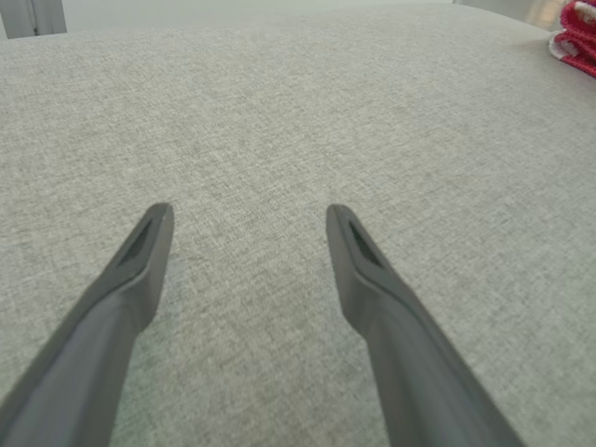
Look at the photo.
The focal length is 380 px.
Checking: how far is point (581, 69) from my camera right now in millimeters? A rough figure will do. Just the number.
339
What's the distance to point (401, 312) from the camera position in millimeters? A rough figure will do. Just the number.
75
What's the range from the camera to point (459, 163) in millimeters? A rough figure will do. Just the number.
184
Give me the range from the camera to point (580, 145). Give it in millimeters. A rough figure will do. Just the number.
230
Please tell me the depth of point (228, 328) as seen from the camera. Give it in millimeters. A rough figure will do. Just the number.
101
